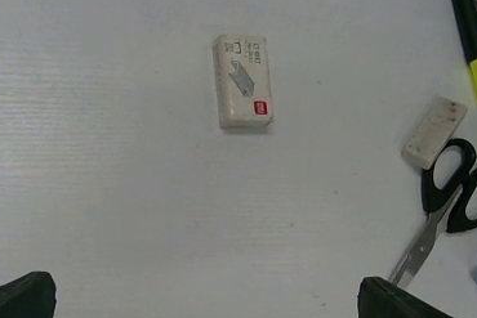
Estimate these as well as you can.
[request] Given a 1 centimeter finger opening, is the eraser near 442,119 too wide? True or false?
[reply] True.
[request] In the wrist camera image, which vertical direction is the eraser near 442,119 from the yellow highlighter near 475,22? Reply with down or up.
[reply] Down.
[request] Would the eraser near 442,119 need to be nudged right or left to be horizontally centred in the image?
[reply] Left.
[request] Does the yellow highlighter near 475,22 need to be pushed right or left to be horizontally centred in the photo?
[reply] Left.
